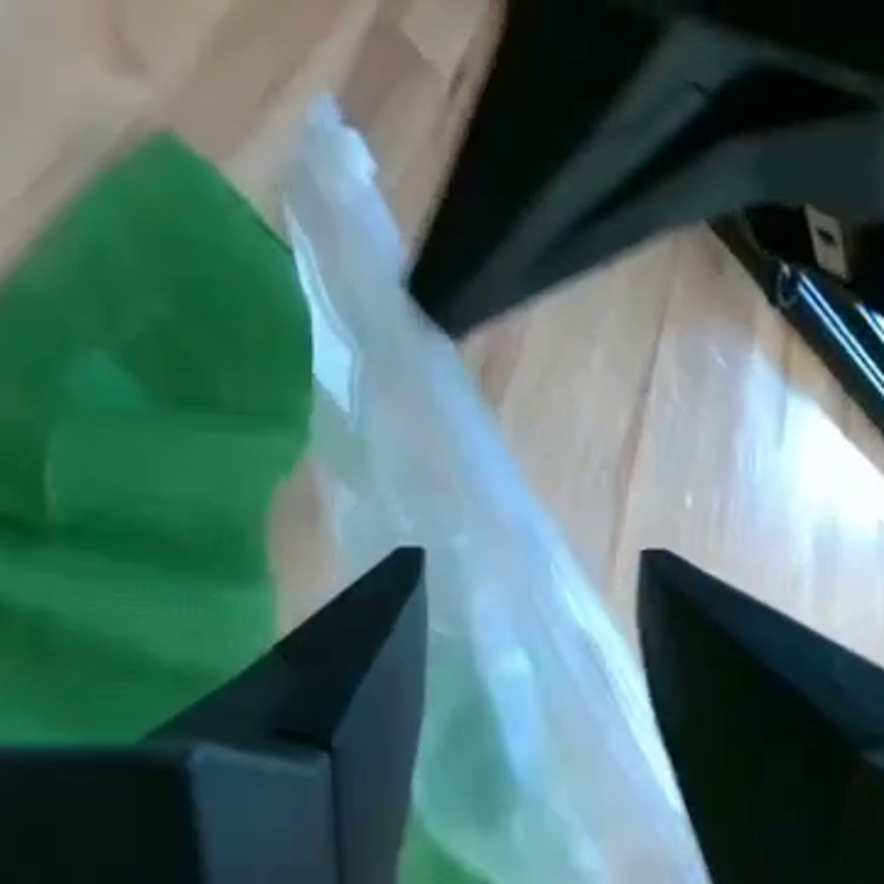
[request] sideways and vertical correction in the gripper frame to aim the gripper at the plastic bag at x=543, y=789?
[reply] 1.9 cm right and 16.8 cm down
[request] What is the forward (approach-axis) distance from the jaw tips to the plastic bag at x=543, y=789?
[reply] 13.5 cm
